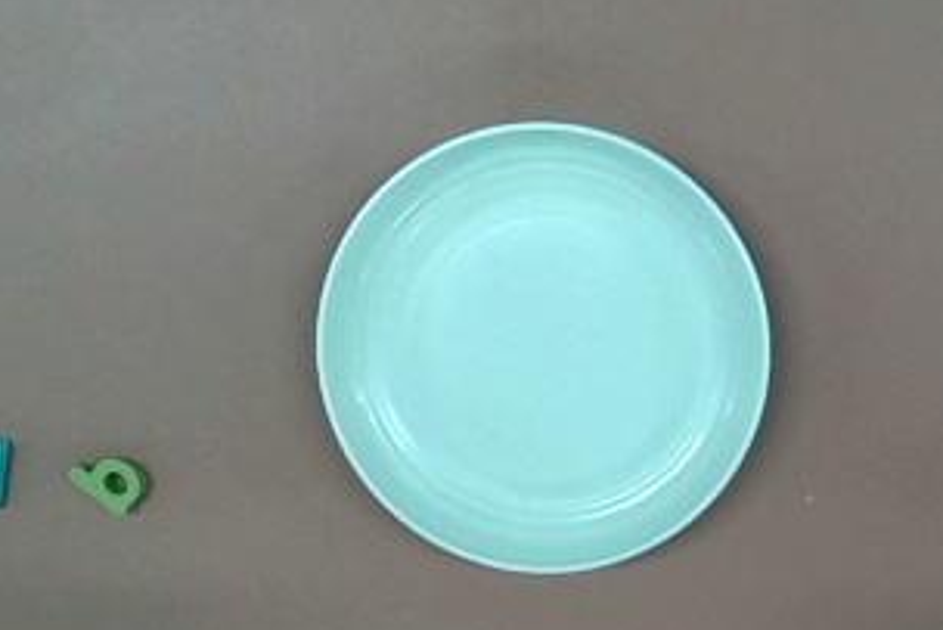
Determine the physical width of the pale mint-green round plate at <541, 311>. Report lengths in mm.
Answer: It's about 197 millimeters across.
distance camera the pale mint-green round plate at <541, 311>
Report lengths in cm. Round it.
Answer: 54 centimeters from the camera.
